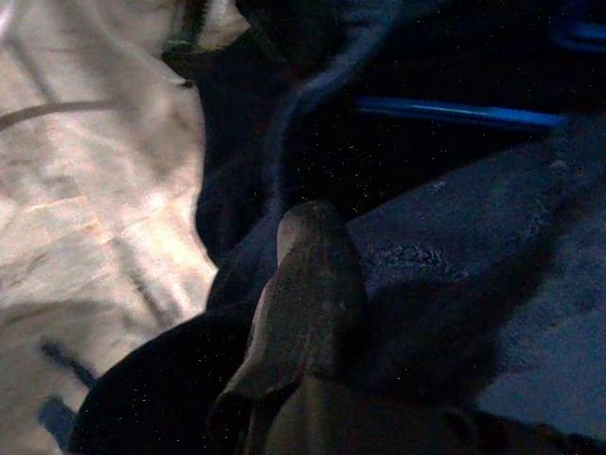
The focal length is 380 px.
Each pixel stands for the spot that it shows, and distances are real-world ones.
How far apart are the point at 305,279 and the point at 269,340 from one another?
0.012m

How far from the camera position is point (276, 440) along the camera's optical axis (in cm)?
5.8

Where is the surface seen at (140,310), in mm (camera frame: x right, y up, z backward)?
(-379, -204, -896)

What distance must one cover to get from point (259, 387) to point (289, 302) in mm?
16

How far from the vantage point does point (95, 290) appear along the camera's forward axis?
0.884m

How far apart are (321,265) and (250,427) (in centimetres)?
3.0

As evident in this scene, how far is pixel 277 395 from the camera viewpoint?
0.065 m

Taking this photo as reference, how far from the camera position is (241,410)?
0.218 ft

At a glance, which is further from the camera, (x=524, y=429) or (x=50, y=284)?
(x=50, y=284)

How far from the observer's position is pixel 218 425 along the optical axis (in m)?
0.068

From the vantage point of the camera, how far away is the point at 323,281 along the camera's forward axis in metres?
0.065

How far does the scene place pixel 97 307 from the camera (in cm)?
86.8

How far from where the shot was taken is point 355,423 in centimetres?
5.4

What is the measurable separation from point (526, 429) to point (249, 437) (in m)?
0.043

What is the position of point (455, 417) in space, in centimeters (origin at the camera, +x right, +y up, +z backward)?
(2.3, -2.9, -5.7)

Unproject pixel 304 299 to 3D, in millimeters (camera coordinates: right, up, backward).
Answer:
(0, -13, -64)

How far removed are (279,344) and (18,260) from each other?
0.989m

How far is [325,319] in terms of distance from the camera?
0.208 feet

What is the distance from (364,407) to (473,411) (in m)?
0.017
